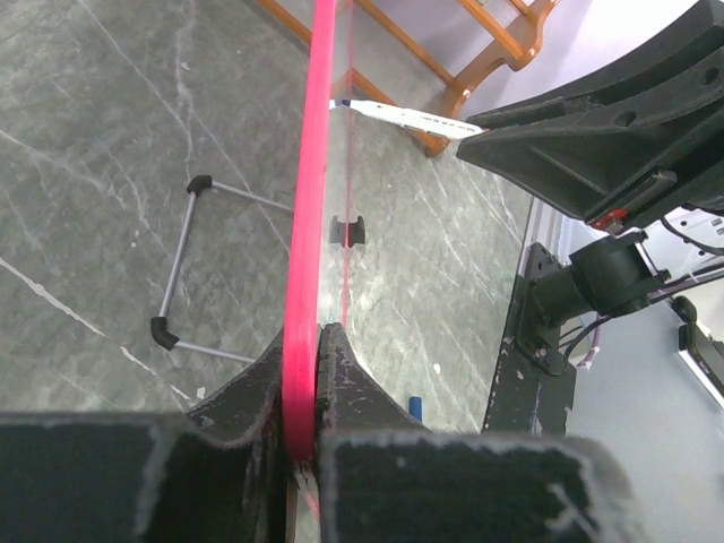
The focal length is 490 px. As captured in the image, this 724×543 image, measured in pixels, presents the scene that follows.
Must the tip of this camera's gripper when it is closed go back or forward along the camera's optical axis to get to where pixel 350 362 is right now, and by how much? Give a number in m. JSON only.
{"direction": "back", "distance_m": 0.039}

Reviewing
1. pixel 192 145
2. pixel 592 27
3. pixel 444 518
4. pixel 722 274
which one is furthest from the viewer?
pixel 592 27

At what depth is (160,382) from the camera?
32.5 cm

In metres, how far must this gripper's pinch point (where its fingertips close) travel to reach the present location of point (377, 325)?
0.324

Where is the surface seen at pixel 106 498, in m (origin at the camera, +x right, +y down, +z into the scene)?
(-0.016, 0.015, 0.030)

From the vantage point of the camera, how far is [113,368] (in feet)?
1.018

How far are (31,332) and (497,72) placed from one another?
0.699 meters

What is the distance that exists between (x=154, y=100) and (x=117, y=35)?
0.070 m

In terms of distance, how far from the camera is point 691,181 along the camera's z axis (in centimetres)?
23.0

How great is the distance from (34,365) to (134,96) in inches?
9.44

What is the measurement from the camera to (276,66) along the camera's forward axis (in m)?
0.533

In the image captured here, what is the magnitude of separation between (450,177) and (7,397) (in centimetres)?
54.3

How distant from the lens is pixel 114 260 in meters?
0.339

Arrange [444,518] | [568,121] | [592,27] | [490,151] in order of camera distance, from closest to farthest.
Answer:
[444,518] < [568,121] < [490,151] < [592,27]

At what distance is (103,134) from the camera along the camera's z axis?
0.373 meters

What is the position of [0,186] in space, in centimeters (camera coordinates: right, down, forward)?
(-24.3, -5.8, 31.2)

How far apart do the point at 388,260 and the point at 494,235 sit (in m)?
0.214

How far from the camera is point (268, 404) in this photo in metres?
0.085

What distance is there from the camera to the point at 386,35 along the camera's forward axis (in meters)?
0.702

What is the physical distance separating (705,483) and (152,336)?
0.803 metres

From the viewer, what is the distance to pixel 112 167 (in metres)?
0.367

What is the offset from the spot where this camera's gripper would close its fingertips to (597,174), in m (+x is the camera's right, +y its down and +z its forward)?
(0.136, -0.068, 0.109)

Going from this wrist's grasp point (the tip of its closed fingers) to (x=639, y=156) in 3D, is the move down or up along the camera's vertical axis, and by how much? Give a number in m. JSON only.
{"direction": "up", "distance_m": 0.073}

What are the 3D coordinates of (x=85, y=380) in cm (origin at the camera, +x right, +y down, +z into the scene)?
(-17.6, 6.9, 29.8)

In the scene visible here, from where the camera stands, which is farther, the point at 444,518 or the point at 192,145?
the point at 192,145

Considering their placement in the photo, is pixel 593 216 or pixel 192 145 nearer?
pixel 593 216

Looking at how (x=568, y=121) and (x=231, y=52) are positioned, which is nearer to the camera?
(x=568, y=121)
